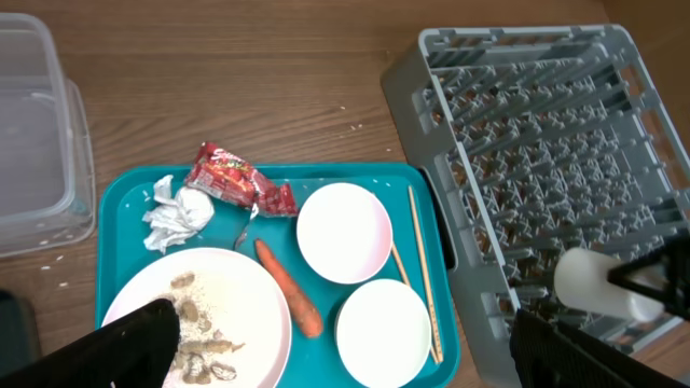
> To put the white tissue at the image centre by turning the camera, should the camera turn left or right?
left
> If grasping right here misses the white tissue, was the gripper too far to the left or right in the camera view?
right
